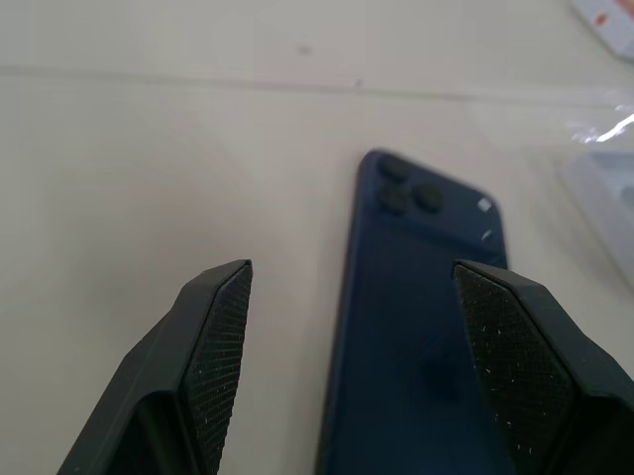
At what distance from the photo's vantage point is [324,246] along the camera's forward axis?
0.503 feet

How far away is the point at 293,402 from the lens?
11.7 centimetres

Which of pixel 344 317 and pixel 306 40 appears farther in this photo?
pixel 306 40

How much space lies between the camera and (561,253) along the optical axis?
0.206 m

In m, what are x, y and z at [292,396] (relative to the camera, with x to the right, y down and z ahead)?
(-0.007, 0.048, 0.118)

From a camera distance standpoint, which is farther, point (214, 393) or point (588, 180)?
point (588, 180)

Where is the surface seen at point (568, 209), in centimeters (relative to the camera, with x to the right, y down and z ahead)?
(14.9, -1.7, 22.9)

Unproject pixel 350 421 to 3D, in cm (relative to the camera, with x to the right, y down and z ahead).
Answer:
(1.0, 5.5, 11.5)

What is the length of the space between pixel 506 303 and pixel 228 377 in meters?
0.058

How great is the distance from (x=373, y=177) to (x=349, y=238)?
32 mm

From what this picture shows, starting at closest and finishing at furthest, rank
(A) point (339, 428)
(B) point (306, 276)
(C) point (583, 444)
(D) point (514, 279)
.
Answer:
(C) point (583, 444) → (D) point (514, 279) → (A) point (339, 428) → (B) point (306, 276)

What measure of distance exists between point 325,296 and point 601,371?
0.302 ft

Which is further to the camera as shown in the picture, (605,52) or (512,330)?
(605,52)

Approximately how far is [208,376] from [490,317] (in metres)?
0.059

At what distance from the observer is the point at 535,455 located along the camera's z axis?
0.066 metres

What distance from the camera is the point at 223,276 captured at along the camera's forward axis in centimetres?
8.5

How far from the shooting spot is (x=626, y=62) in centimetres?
40.8

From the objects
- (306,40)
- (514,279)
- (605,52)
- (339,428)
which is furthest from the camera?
(605,52)

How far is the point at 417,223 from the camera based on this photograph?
0.167m

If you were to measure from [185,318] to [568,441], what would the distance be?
0.217 ft

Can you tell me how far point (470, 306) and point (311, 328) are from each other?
0.186ft

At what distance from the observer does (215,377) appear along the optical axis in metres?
0.071

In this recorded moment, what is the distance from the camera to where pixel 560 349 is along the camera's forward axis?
0.205 ft
